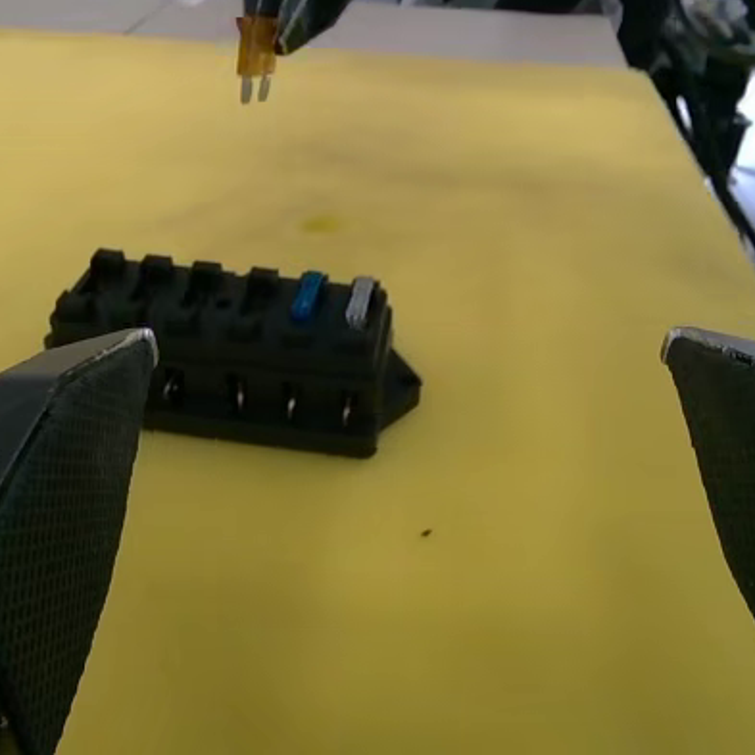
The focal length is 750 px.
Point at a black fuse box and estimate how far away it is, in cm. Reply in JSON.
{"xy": [271, 360], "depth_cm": 19.0}
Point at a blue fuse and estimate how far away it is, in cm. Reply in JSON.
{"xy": [310, 283], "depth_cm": 20.4}
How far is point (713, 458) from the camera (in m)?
0.090
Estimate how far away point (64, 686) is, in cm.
7.2
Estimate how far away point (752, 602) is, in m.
0.081
